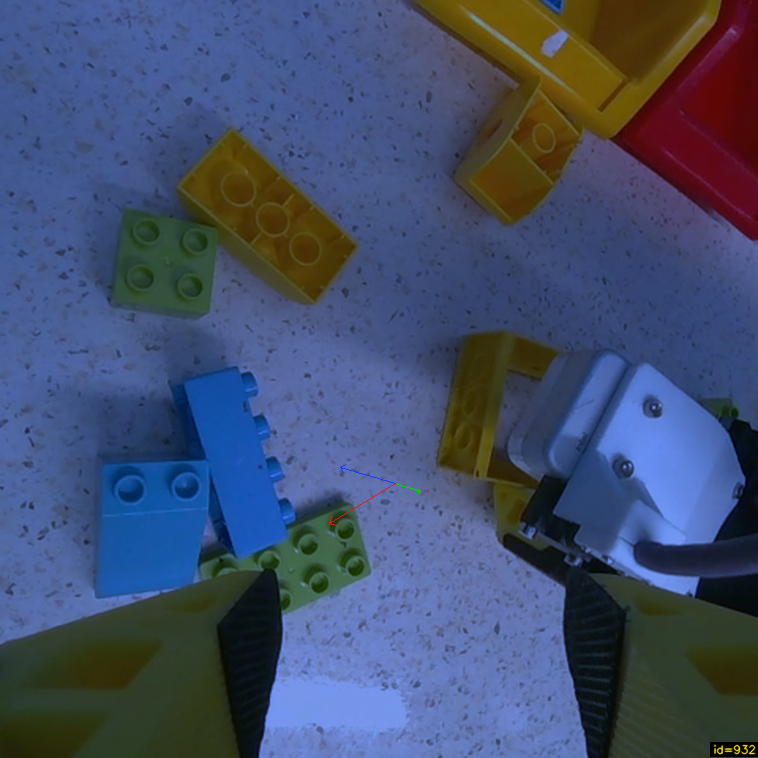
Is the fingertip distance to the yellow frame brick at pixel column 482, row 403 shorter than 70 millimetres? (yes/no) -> no
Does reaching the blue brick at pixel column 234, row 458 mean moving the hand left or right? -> left
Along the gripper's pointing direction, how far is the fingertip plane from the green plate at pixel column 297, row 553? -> 114 millimetres
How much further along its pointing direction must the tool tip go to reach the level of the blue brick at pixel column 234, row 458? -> 105 millimetres
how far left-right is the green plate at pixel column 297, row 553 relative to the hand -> 49 millimetres to the left
